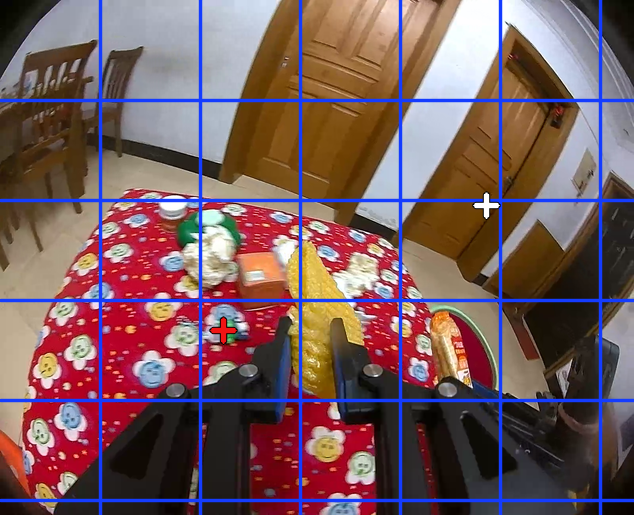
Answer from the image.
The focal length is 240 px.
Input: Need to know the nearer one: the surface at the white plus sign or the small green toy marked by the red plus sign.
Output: the small green toy marked by the red plus sign
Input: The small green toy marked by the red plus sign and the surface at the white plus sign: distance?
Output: approx. 2272 mm
